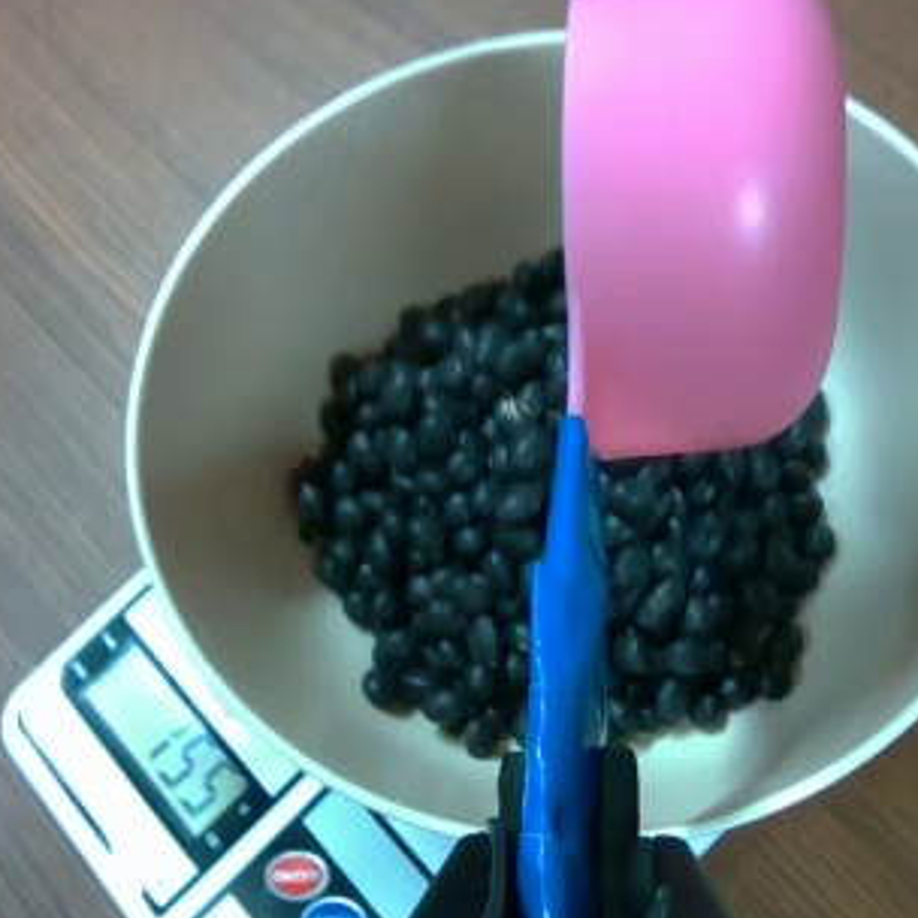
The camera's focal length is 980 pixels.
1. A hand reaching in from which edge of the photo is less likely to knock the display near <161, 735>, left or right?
right
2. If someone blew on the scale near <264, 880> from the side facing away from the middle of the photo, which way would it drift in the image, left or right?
right
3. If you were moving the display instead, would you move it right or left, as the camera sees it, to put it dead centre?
right
